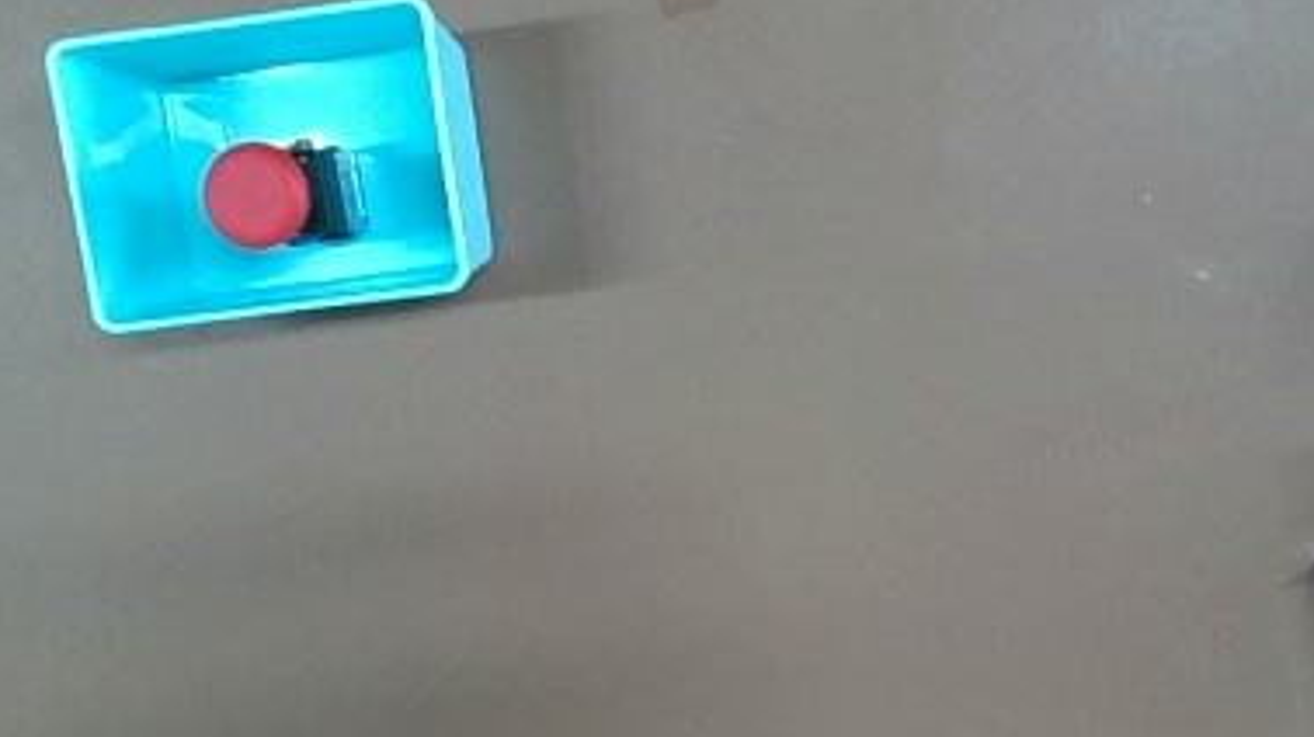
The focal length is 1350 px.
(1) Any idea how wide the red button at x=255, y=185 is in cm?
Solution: ~3.8 centimetres
